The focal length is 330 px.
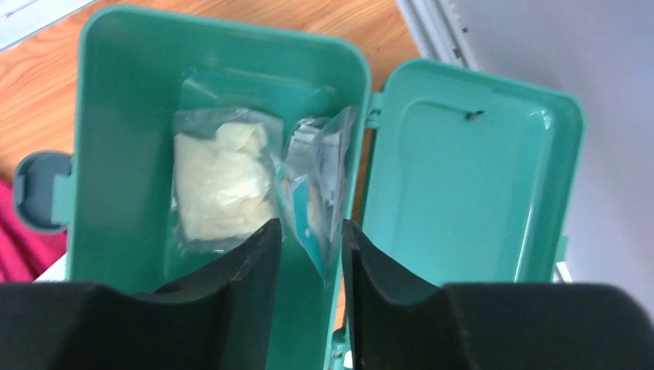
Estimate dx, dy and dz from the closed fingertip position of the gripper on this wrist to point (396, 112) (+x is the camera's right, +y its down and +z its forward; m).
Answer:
(0.050, -0.062, 0.053)

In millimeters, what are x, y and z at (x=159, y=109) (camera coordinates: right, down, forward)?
(-131, -59, 263)

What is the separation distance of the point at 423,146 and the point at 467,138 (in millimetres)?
36

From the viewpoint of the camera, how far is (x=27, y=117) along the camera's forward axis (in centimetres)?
29.4

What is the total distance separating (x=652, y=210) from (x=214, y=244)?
33.3cm

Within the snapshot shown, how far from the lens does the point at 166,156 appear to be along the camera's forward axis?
11.37 inches

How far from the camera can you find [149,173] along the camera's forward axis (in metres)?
0.262

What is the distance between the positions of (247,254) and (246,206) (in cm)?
19.9

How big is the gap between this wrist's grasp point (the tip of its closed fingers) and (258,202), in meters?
0.156

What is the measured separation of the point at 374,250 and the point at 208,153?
0.225 metres

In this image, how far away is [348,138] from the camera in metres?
0.202

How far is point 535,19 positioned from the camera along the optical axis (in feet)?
0.754

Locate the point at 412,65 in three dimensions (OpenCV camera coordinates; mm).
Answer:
(52, -69, 192)

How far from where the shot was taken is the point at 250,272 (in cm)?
9.0

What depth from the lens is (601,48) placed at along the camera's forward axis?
19.8 centimetres

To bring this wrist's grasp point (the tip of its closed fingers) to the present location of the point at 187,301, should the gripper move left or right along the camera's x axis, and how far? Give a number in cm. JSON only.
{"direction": "left", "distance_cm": 1.8}

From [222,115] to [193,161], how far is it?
1.90 inches

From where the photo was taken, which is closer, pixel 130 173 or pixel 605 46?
pixel 605 46

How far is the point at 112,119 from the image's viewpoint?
0.670 feet

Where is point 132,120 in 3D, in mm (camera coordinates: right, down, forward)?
(-132, -43, 227)

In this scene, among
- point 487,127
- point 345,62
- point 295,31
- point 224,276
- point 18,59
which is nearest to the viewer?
point 224,276

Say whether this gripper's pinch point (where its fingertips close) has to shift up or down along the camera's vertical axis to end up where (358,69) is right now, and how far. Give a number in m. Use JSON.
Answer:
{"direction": "up", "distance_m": 0.085}

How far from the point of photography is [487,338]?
0.030 metres

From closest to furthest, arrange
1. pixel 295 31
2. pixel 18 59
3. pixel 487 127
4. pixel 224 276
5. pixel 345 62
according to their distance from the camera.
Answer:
1. pixel 224 276
2. pixel 295 31
3. pixel 345 62
4. pixel 487 127
5. pixel 18 59

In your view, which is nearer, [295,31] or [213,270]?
[213,270]

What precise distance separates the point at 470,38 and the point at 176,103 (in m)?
0.274

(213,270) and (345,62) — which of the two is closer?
(213,270)
